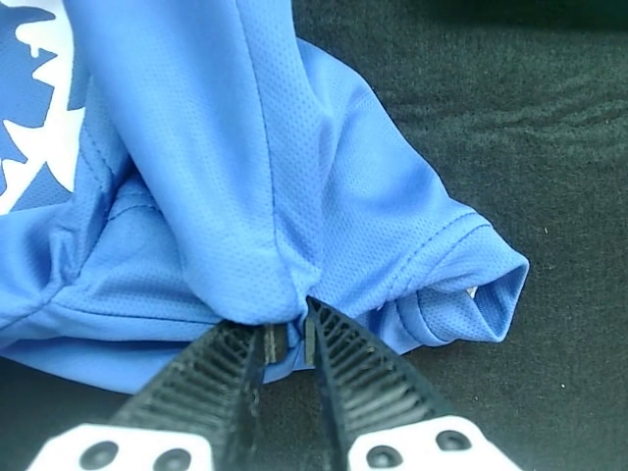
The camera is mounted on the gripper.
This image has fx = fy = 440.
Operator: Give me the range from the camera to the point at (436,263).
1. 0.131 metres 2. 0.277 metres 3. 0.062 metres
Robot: 1.
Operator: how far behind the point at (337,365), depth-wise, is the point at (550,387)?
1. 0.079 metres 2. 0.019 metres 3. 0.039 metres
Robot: 1.
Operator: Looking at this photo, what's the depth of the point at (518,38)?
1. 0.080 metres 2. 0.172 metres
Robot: 2.
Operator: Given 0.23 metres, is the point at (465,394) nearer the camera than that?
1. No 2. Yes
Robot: 2.
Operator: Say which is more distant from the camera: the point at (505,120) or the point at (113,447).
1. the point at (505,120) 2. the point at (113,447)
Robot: 1.
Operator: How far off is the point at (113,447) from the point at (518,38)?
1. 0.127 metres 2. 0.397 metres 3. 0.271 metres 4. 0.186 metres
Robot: 4.
